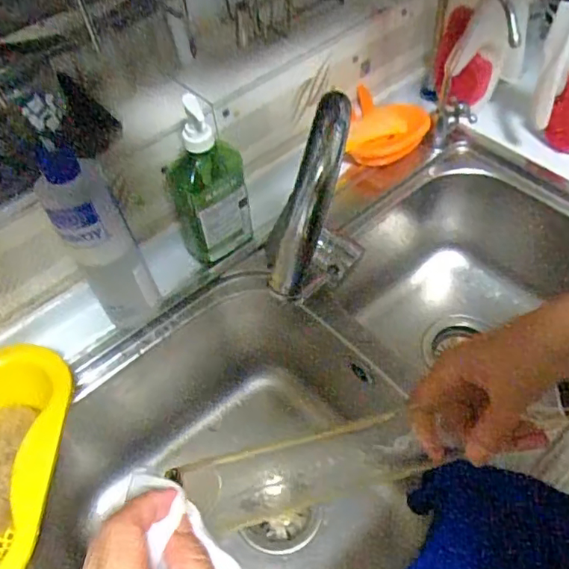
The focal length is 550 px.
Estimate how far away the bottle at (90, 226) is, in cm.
54.4
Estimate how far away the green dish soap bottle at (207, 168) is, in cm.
60.7
